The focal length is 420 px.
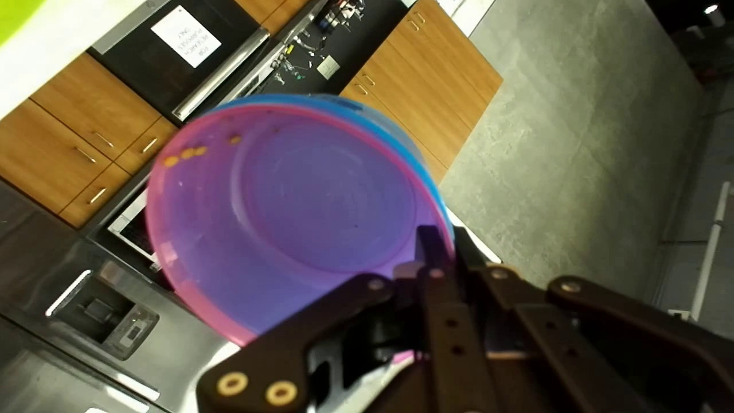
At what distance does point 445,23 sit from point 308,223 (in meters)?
2.968

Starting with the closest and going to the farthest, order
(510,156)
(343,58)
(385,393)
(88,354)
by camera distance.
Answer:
(385,393) → (88,354) → (343,58) → (510,156)

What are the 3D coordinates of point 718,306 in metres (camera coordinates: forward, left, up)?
(3.748, -3.124, -0.891)

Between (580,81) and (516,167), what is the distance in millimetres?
1105

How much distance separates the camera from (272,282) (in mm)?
207

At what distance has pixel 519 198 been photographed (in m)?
3.483

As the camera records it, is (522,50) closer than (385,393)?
No

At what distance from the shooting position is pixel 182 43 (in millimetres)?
2019

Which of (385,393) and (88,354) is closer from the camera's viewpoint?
(385,393)

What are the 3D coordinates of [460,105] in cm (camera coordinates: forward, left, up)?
(289.8, -64.2, 69.8)

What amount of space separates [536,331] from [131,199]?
6.554ft

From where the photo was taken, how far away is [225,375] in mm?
84

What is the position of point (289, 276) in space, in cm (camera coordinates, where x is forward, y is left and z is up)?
(21.1, 3.9, -3.5)

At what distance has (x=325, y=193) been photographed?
0.198 metres

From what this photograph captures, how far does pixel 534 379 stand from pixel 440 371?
0.023 metres

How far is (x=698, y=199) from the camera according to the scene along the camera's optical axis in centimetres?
435.3

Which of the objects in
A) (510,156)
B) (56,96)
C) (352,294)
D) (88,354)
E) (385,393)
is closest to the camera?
(385,393)

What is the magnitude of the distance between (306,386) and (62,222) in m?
2.093

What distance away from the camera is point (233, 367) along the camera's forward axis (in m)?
0.086

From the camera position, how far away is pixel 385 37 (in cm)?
278.3

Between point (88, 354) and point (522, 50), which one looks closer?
point (88, 354)

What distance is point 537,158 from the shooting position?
11.704 ft

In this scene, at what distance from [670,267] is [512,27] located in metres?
2.899
